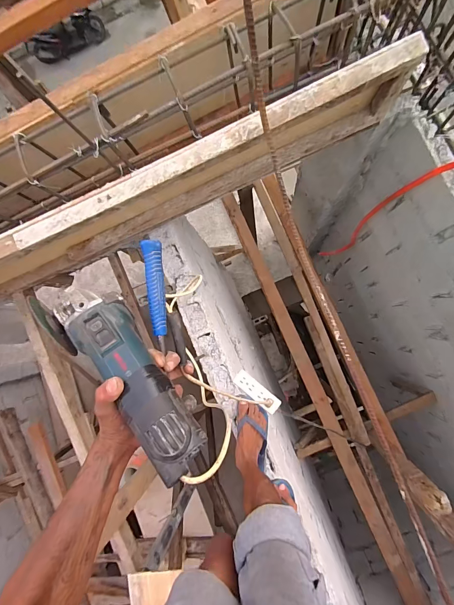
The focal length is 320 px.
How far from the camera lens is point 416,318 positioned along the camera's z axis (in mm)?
1606

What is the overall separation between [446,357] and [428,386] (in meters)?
0.371

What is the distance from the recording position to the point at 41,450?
2.197 m

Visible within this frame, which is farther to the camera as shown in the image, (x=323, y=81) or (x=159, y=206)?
(x=159, y=206)

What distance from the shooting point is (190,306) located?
1085mm

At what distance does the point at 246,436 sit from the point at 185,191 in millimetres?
782

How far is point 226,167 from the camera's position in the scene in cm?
97.1

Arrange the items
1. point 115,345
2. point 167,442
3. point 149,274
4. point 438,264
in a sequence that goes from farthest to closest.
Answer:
point 438,264 > point 149,274 > point 115,345 > point 167,442

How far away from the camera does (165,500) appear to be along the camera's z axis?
195.9cm

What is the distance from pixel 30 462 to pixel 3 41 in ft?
7.618

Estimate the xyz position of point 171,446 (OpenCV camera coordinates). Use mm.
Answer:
(-57, 146, 323)

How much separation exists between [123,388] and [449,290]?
4.326ft

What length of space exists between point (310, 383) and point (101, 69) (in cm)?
162.5

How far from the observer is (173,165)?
2.468 ft

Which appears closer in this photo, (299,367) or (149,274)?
(149,274)

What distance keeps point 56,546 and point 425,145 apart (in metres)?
1.328

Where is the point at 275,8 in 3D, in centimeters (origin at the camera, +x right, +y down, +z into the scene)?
(10.6, -64.4, 69.6)

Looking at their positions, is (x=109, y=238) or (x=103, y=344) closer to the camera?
(x=103, y=344)

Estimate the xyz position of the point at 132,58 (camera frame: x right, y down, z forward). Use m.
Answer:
(-0.231, -0.599, 0.779)

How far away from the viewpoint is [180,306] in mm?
1093

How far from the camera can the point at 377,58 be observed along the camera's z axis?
70.2 cm

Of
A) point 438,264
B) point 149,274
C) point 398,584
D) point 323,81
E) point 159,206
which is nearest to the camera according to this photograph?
point 149,274

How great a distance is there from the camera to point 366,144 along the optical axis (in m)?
1.174
